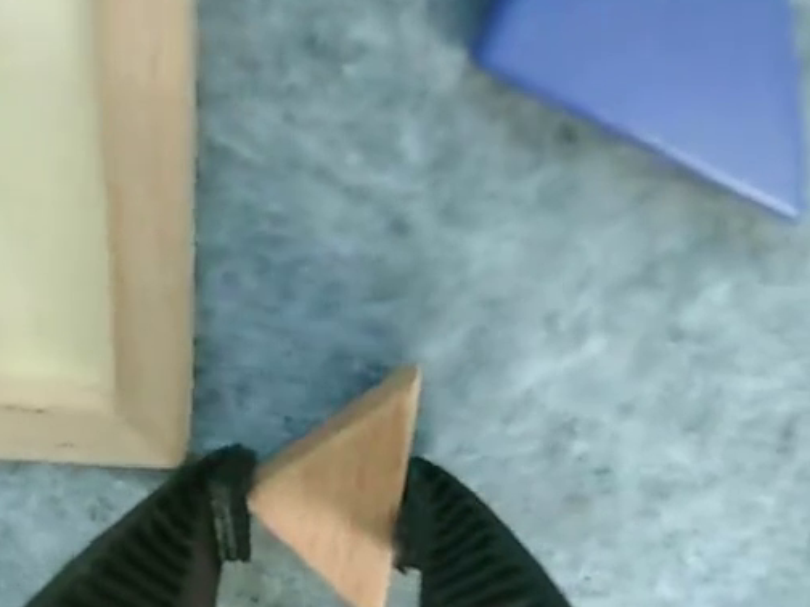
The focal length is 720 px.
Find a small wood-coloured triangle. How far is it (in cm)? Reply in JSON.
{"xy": [346, 497], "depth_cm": 10.6}
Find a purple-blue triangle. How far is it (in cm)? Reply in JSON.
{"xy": [659, 48], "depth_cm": 8.0}
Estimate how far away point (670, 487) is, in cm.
12.0
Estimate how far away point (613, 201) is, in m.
0.10
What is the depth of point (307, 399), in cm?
11.2
